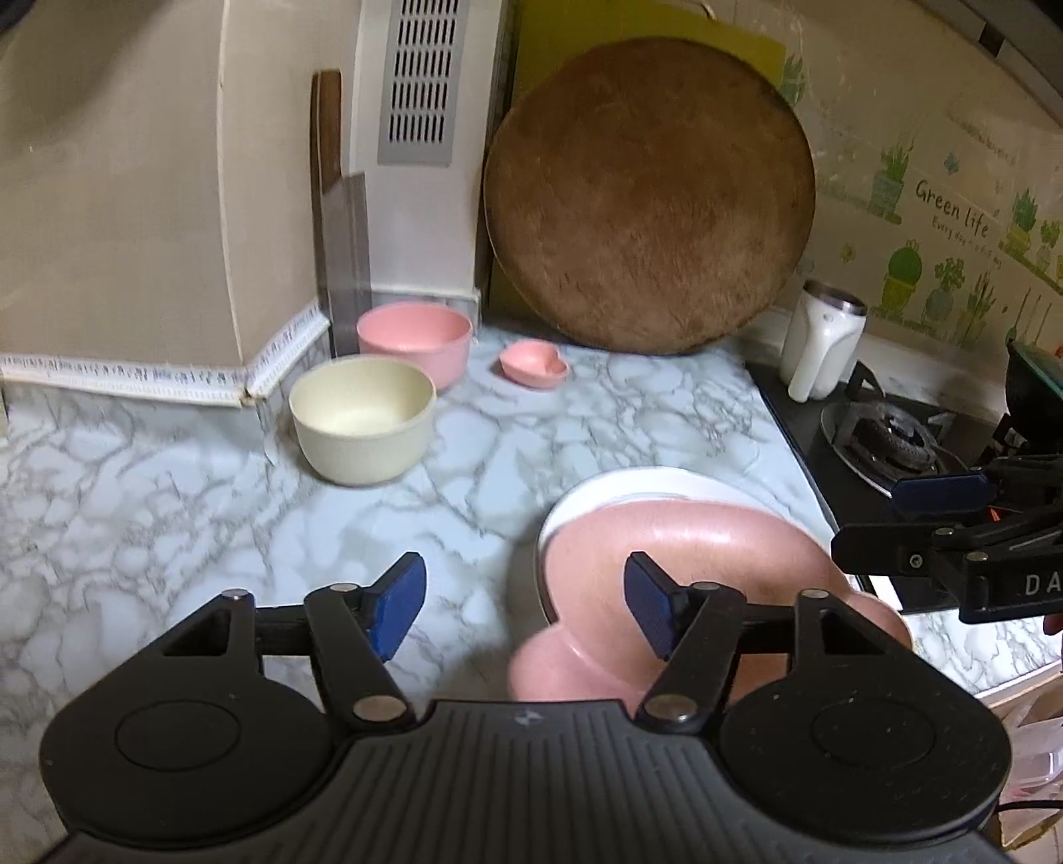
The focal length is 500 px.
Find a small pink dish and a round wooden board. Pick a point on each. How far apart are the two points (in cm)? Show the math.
Small pink dish: at (532, 363), depth: about 53.3 cm
Round wooden board: at (648, 226), depth: about 49.0 cm
Gap across the image: about 19.3 cm
Depth gap = 53.3 - 49.0 = 4.3 cm
Distance = sqrt(gap across the image^2 + depth gap^2) = sqrt(19.3^2 + 4.3^2) = 19.8 cm
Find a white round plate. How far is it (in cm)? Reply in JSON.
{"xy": [638, 482], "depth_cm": 35.6}
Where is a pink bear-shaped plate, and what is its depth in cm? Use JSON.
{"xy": [705, 552], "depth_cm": 31.4}
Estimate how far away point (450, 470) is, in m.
0.392
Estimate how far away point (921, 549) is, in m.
0.133
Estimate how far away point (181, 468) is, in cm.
34.7
